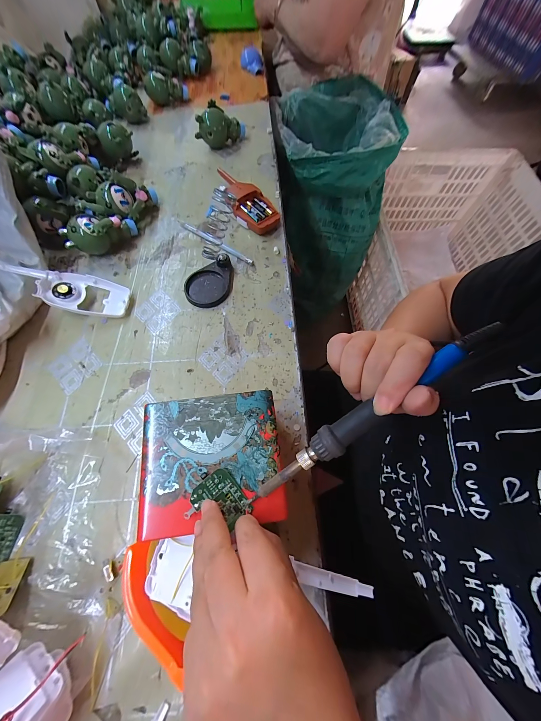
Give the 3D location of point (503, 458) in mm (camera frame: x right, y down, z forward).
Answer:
(168, 70, 184)

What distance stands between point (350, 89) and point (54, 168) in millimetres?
781

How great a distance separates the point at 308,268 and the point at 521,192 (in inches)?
35.87

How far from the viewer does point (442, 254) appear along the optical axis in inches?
50.96

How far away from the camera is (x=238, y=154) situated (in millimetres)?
546

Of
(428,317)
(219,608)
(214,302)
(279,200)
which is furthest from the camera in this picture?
(279,200)

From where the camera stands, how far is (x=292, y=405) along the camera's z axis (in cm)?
32.8

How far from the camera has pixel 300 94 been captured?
729 millimetres

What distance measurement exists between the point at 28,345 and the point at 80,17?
0.95 m

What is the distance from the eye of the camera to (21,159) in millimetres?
395

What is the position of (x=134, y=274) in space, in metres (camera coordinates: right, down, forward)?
(-0.219, -0.138, 0.410)

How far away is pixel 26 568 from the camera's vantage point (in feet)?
0.83

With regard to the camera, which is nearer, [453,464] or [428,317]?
[453,464]

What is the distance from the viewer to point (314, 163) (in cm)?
61.9

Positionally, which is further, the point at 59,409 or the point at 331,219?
the point at 331,219

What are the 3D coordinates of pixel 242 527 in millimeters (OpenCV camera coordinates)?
(-18, 108, 165)

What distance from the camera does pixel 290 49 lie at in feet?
2.42

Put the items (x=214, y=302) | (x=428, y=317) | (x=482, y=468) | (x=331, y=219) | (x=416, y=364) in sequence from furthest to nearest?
(x=331, y=219), (x=214, y=302), (x=428, y=317), (x=482, y=468), (x=416, y=364)

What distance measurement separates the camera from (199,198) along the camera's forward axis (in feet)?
1.59

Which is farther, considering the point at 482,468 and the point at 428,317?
the point at 428,317

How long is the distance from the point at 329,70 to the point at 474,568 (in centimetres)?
109.3

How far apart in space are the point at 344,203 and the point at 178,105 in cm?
48.3

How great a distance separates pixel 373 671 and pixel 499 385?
1.348 feet
